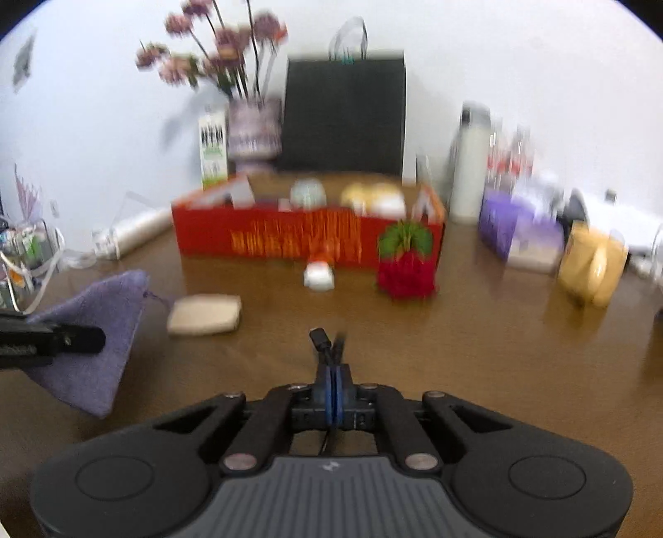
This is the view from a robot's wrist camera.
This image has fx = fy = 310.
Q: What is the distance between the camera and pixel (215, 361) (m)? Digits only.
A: 0.210
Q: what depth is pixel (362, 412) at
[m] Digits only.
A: 0.091
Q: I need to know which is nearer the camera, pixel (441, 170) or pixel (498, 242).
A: pixel (498, 242)
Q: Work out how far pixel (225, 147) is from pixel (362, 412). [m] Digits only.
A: 0.717
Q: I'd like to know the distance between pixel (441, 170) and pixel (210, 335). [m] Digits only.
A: 0.598
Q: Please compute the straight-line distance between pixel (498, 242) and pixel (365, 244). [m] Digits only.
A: 0.221
